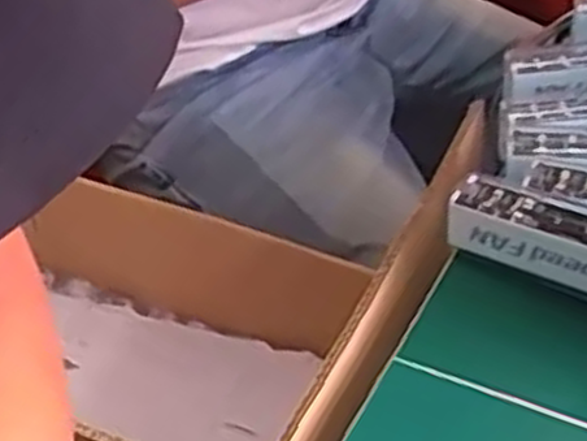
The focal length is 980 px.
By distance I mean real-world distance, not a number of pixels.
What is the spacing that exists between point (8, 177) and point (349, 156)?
0.646 m

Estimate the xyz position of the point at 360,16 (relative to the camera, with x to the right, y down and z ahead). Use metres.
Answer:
(0.070, -0.213, 1.037)

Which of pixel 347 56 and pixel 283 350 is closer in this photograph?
pixel 283 350

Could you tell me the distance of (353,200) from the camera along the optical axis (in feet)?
2.837

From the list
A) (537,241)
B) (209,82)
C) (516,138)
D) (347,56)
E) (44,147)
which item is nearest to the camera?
(44,147)

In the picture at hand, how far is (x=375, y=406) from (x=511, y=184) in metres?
0.143

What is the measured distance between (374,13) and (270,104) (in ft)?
0.741

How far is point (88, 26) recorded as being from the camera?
269 millimetres

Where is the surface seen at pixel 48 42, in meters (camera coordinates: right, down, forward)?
(-0.065, -0.047, 0.261)

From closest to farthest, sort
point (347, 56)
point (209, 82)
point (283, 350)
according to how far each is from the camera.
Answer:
point (283, 350)
point (209, 82)
point (347, 56)

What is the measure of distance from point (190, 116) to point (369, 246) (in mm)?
200

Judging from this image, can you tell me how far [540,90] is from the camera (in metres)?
0.590

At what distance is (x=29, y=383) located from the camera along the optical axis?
0.938 ft

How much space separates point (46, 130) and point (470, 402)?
0.783 feet

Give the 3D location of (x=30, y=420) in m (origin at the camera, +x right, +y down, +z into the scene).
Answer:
(-0.076, 0.058, 0.280)

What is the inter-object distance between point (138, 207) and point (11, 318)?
21.07 inches

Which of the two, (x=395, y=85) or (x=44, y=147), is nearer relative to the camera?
(x=44, y=147)

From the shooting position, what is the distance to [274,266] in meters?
0.794

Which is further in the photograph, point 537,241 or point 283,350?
point 283,350

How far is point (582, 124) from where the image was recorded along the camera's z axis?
21.51 inches

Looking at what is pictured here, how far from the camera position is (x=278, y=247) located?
0.784 metres

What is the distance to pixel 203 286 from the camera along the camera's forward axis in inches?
32.94

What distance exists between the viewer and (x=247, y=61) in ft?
3.038
